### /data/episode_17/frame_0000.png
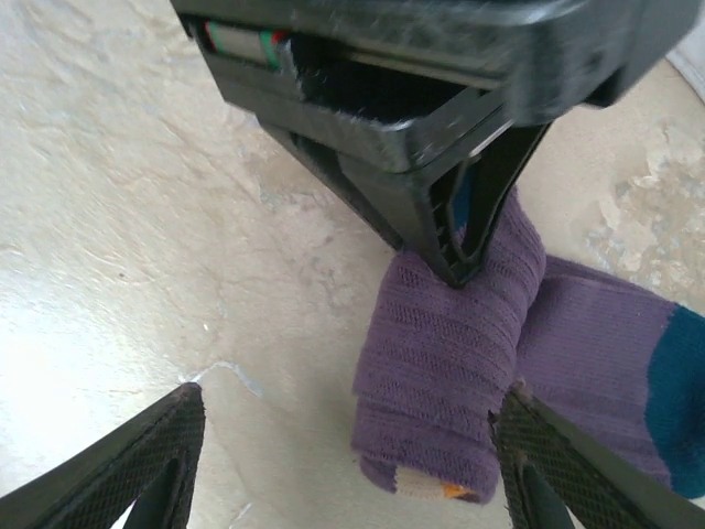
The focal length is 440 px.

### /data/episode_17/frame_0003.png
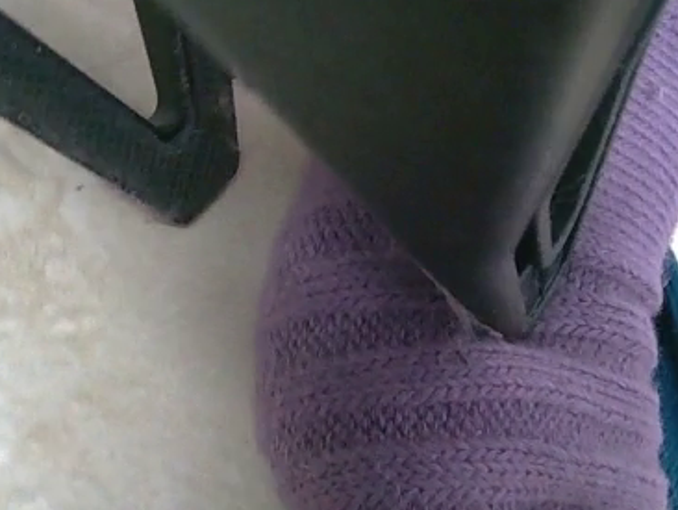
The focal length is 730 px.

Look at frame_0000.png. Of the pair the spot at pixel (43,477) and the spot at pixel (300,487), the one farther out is the spot at pixel (300,487).
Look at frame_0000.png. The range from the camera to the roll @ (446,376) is 133 mm.
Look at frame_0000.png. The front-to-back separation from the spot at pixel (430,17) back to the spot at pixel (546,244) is 136 mm.
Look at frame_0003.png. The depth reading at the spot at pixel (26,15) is 117 mm.
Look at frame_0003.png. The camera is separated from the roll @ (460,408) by 73 mm.
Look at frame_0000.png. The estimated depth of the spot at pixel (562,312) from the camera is 177 mm.
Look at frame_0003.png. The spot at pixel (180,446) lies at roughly 104 mm from the camera.
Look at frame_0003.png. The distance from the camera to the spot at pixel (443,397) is 73 mm.
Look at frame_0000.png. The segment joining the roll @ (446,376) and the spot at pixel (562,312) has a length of 74 mm.
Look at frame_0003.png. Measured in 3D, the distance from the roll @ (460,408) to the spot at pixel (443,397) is 2 mm.
